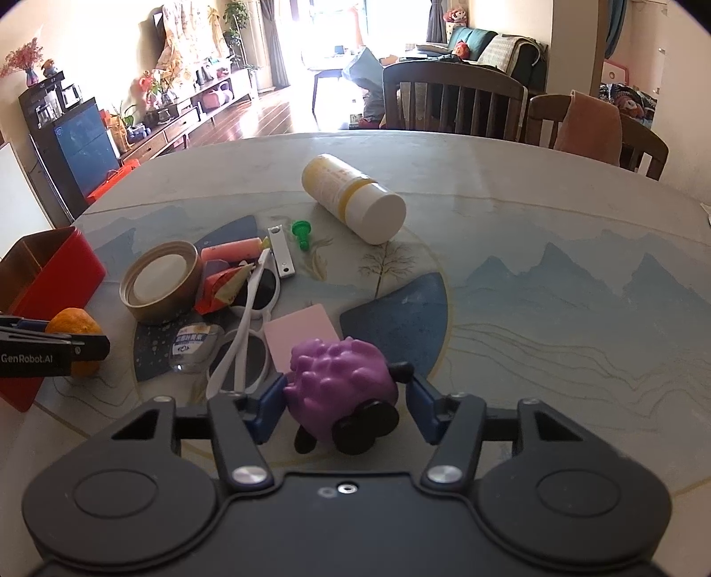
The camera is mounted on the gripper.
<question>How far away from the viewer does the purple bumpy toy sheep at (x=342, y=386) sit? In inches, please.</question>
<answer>4.8 in</answer>
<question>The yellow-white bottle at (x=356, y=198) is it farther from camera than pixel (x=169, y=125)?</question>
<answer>no</answer>
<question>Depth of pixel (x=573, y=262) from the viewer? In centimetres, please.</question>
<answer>23.9 cm</answer>
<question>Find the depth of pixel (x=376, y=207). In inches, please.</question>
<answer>9.5 in</answer>
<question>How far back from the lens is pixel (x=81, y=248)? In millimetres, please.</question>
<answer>244 mm</answer>
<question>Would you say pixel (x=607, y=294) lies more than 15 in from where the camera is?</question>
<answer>no</answer>
